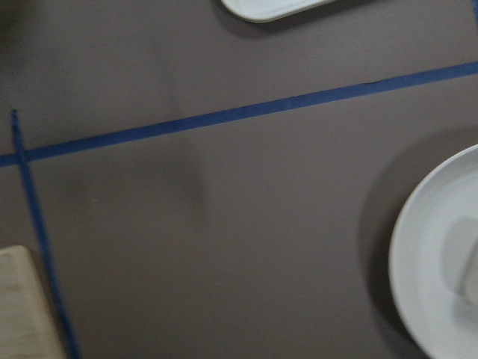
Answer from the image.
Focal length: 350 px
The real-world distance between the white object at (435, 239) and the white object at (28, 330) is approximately 13.8 in.
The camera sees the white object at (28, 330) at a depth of 11.7 in.
